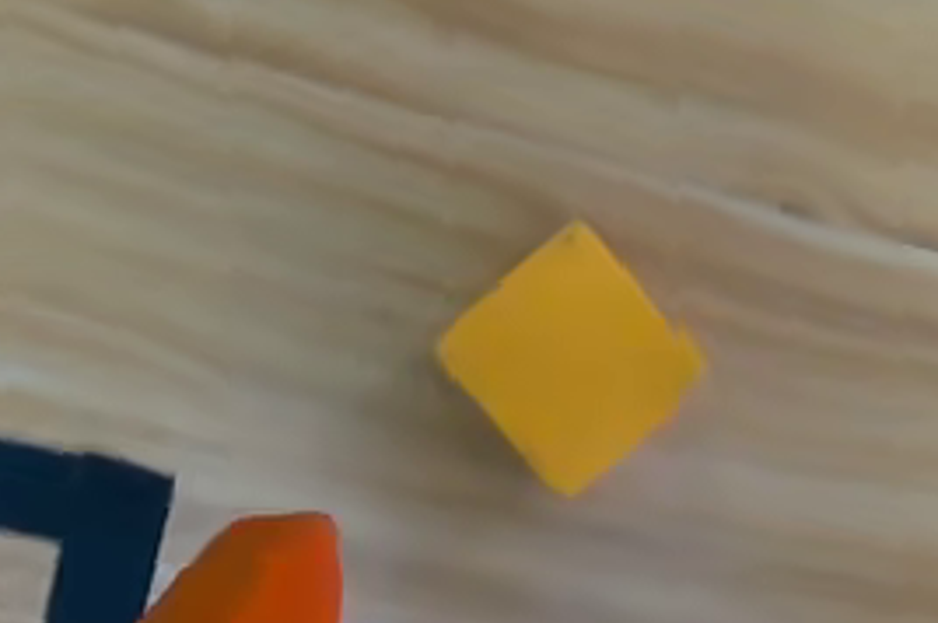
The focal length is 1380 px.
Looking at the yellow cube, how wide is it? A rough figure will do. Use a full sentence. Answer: The breadth of the yellow cube is about 4 centimeters.
